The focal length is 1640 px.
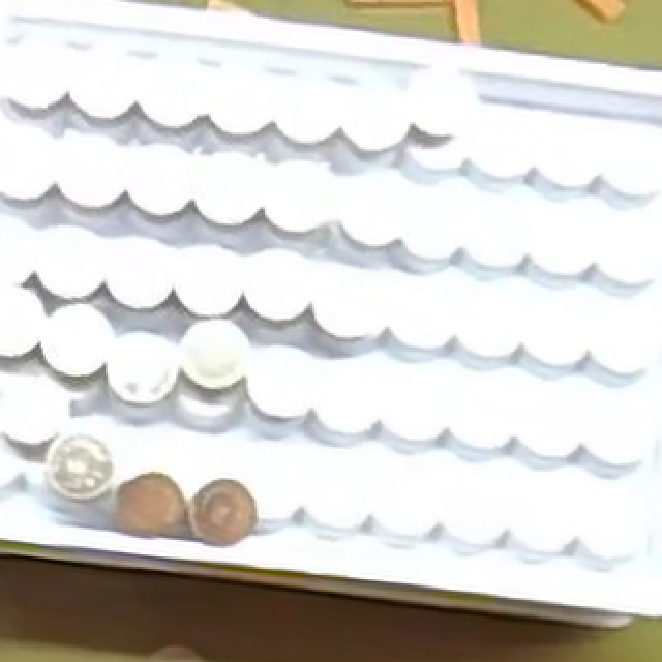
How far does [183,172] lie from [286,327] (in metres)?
0.03

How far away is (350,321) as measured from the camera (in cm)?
27.8

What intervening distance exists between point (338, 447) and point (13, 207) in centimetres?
6.7

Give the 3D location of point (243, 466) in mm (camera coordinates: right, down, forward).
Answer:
(-14, 22, 270)

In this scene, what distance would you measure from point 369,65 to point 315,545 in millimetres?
82

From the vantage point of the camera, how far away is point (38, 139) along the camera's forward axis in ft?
0.91

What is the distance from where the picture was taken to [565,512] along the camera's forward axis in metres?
0.28

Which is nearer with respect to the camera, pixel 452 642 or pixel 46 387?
pixel 46 387

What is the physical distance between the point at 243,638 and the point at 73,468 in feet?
0.17

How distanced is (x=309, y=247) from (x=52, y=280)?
4.3 centimetres

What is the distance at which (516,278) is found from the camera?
0.945 ft

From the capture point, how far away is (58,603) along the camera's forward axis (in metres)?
0.29

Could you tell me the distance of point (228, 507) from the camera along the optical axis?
263 millimetres

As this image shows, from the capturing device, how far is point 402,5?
0.32 meters

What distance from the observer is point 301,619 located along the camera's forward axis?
29.4 centimetres

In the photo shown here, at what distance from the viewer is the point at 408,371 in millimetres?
281

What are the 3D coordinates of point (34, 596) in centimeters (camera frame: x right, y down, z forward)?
(-5.3, 4.7, 28.7)

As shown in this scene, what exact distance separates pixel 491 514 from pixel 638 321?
4.2cm

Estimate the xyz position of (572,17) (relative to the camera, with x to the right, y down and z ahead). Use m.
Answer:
(0.046, -0.060, 0.328)
